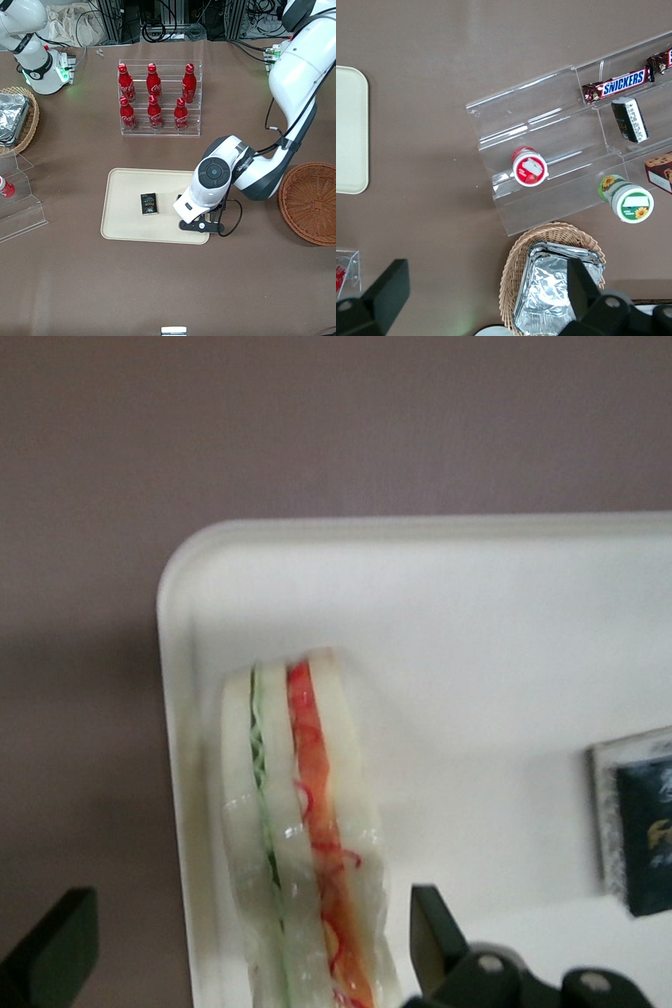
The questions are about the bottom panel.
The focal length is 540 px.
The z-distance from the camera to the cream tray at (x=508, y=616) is 9 inches.
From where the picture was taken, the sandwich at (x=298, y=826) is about 7 inches away.
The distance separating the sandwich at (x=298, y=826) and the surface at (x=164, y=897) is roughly 5 inches.
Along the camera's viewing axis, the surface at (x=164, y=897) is 10 inches out.
